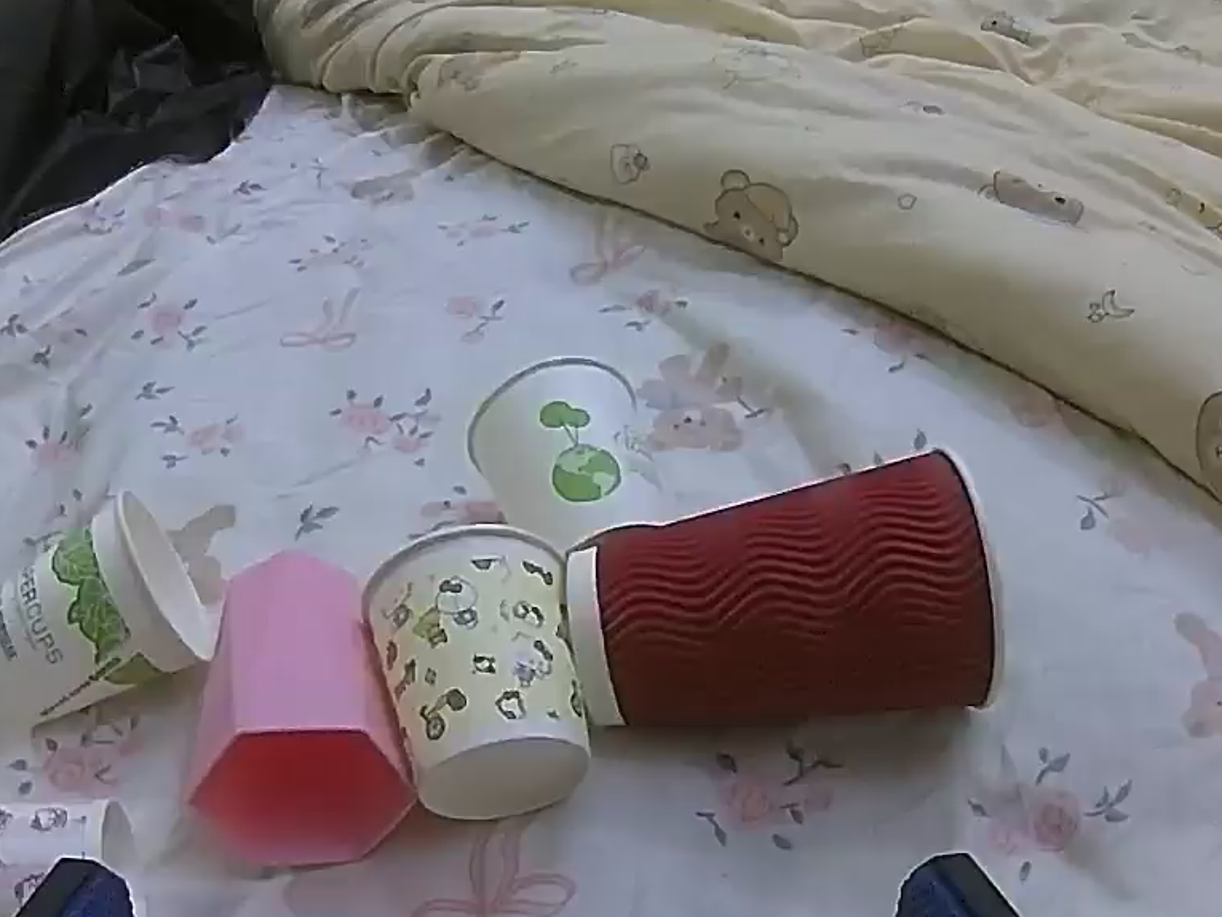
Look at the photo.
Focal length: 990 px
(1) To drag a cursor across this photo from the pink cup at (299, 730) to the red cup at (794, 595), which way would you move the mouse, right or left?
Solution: right
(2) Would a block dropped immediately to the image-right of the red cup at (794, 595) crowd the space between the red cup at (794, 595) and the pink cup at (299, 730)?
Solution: no
